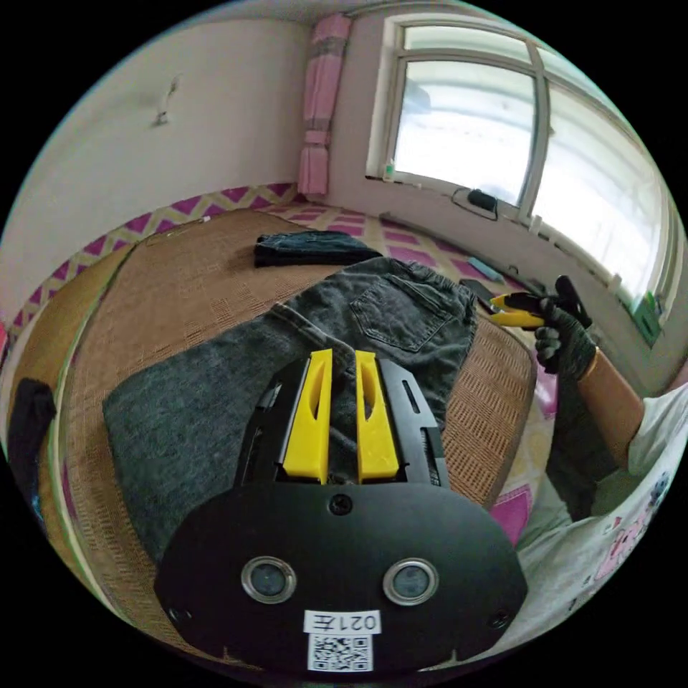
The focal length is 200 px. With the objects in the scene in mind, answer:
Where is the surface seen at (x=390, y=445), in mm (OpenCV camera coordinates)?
(15, 36, 69)

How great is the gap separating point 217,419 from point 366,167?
67.26 inches

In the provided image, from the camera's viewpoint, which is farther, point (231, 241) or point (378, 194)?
point (378, 194)

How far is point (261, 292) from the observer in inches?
16.26

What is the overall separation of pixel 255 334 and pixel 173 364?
145 mm

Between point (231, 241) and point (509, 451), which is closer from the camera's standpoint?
point (509, 451)

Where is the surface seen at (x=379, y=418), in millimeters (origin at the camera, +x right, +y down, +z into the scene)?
(12, 28, 80)

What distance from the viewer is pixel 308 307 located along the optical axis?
35.4 cm

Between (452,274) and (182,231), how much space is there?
1.54m

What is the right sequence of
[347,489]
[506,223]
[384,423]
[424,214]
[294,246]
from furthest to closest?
1. [424,214]
2. [506,223]
3. [294,246]
4. [384,423]
5. [347,489]

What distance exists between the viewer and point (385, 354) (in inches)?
11.57

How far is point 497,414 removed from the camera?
9.99 inches

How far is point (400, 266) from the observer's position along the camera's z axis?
50.0 cm

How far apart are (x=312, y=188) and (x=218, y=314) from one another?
168.3 centimetres

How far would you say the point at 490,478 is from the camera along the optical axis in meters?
0.19

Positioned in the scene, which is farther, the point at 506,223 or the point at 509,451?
the point at 506,223

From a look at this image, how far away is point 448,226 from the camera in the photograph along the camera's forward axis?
995 mm

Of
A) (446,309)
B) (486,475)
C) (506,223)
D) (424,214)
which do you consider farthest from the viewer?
(424,214)

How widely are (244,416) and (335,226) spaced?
104.6 centimetres

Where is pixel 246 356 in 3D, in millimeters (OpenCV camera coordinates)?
(-147, 11, 271)

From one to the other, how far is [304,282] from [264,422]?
430 mm

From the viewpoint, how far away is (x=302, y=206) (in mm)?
1473

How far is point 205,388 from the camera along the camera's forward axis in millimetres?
226
